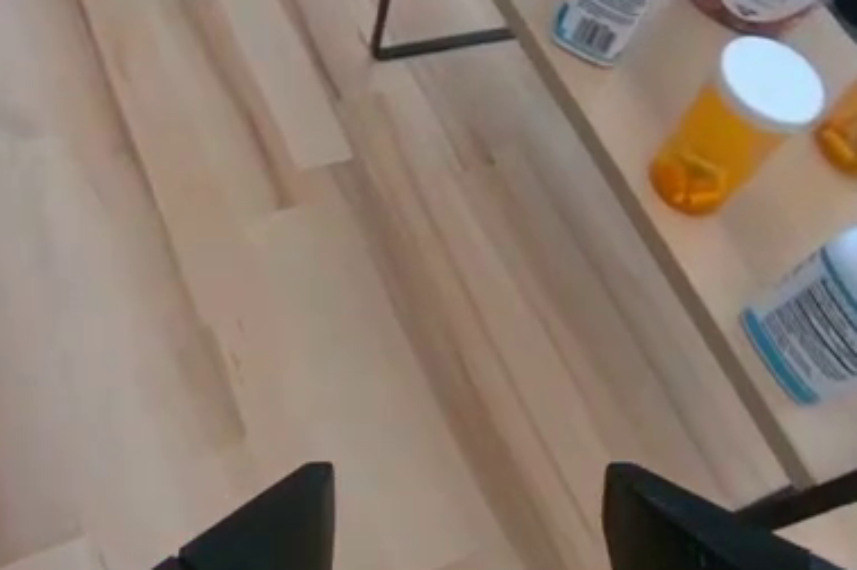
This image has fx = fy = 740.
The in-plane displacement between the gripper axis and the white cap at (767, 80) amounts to 131 millimetres right and 60 millimetres up.
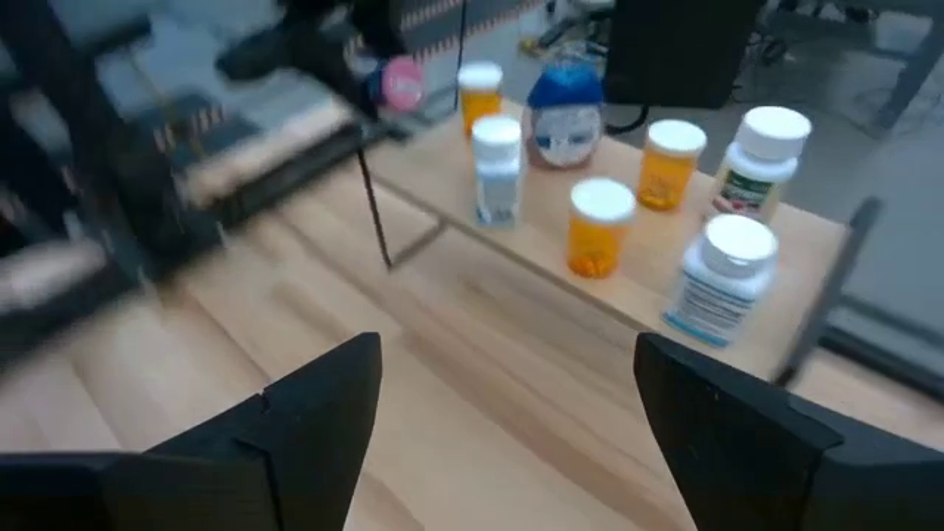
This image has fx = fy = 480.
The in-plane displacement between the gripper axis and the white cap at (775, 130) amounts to 209 millimetres right and 29 millimetres up.
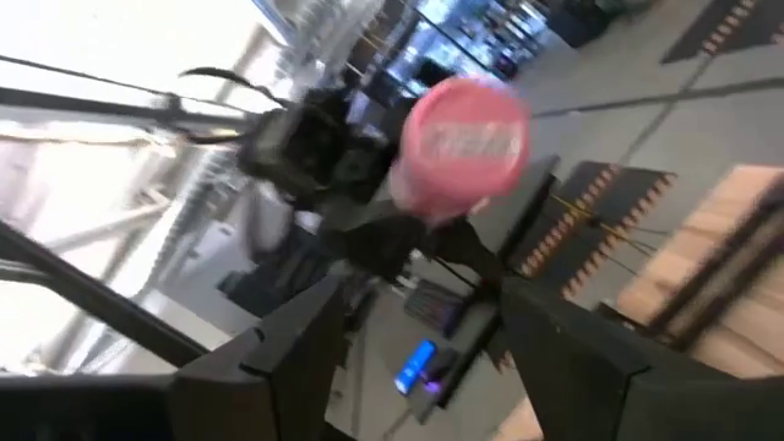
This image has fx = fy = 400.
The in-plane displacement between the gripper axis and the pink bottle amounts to 13 millimetres right and 27 millimetres up.
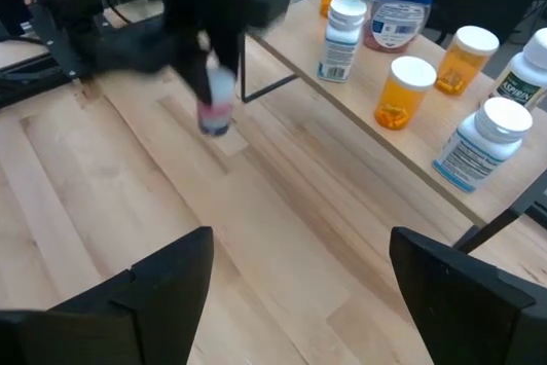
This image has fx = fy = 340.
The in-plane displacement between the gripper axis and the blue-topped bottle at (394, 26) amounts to 139 millimetres right and 93 millimetres up.
